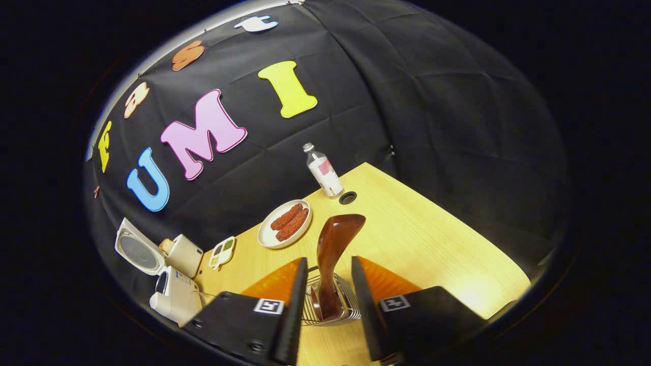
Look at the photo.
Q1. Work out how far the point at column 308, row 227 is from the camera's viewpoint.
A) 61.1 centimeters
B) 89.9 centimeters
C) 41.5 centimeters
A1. C)

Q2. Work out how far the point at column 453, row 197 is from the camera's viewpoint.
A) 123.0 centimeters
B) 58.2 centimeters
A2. B)

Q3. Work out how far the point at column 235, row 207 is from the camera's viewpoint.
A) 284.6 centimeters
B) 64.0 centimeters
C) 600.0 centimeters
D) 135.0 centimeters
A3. B)

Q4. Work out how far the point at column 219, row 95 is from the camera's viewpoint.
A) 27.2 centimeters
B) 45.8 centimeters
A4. B)

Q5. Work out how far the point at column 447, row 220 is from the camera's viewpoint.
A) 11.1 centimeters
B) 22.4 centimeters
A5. B)

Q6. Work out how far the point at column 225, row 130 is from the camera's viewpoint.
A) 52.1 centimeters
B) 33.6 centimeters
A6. A)

